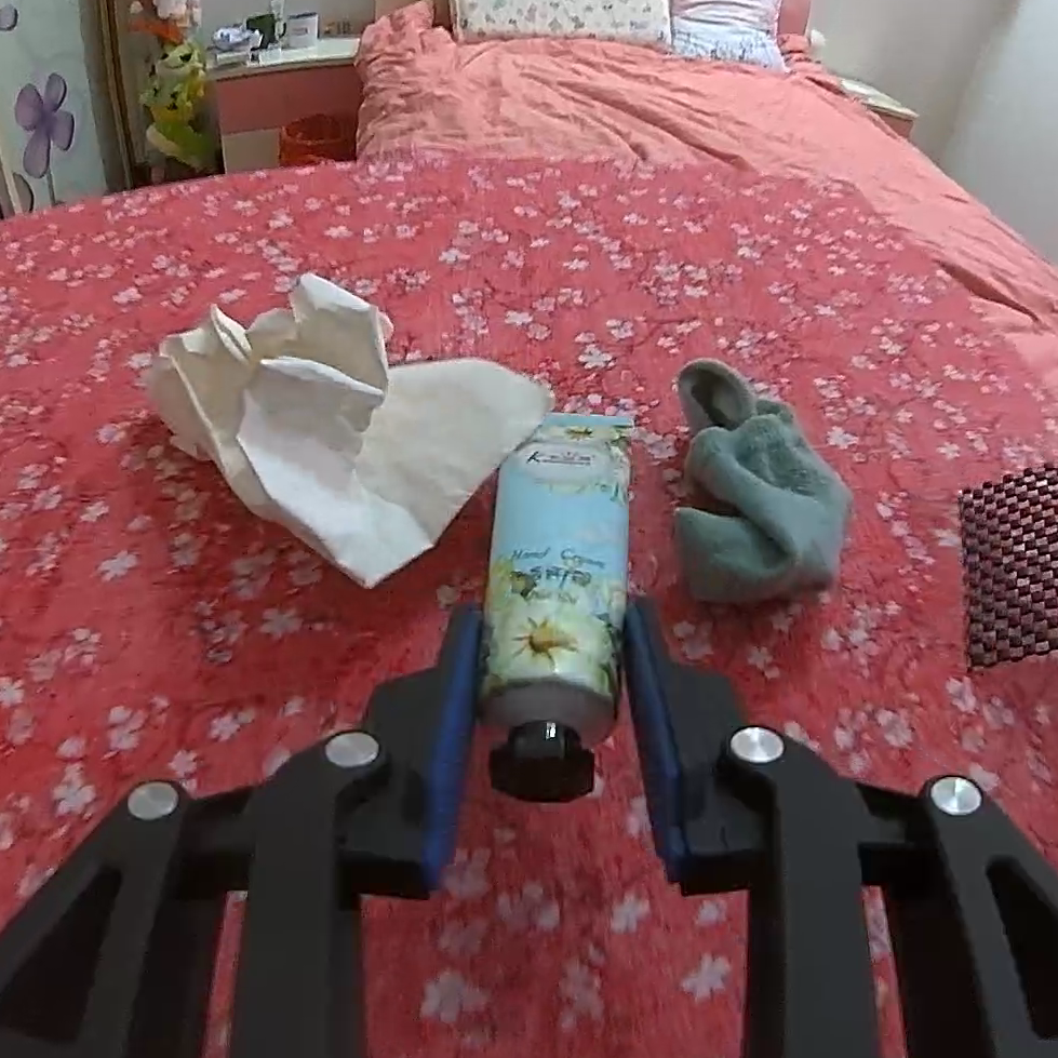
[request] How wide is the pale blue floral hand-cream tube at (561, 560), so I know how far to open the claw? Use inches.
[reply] 1.0 inches
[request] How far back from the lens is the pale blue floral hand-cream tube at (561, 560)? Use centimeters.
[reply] 12.2 centimeters
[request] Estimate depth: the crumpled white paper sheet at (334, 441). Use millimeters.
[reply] 134 millimeters
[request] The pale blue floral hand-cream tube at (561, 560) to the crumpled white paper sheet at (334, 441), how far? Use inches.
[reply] 2.1 inches
